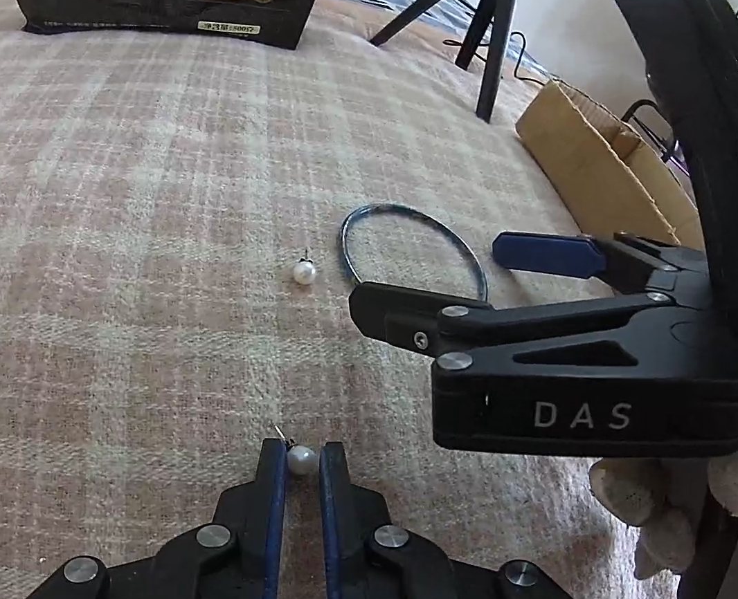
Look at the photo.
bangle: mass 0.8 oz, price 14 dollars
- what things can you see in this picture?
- there are two pearl earrings, a thin round bangle, black grippers, a cardboard box, a dark package and some black legs of a stand on a plaid cloth.
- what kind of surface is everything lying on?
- a pinkish and cream plaid cloth
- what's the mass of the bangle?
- the bangle's mass is 0.8 oz.
- Could you figure out which of the point at (62,50) and the point at (24,369) is farther away?
- The point at (62,50)
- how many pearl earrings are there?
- two pearl earrings
- Based on this photo, what's the distance between the small white pearl stud earring at (301,461) and the plaid bed blanket at (56,255) in centimeters?
- 11.1 cm
